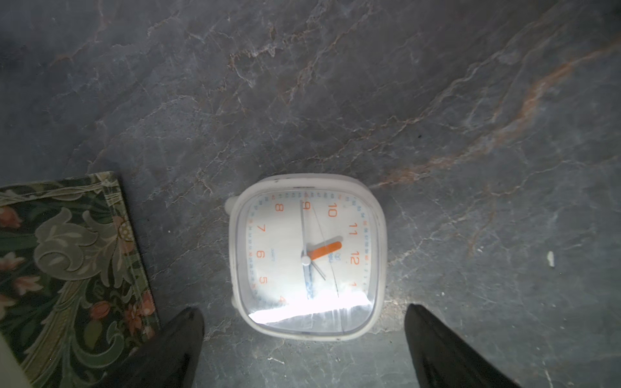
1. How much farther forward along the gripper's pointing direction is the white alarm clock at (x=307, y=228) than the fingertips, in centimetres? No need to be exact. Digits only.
5
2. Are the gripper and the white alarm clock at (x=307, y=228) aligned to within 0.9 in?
Yes.
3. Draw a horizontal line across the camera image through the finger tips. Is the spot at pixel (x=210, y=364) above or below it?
Below.
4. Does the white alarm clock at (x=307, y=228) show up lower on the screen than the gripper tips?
No.
